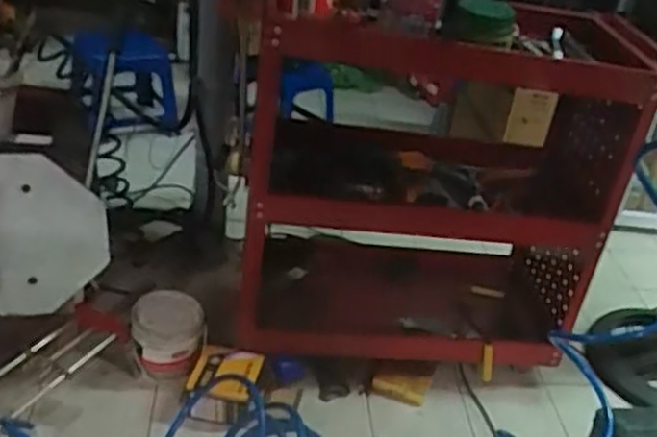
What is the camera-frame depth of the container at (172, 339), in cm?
135.2
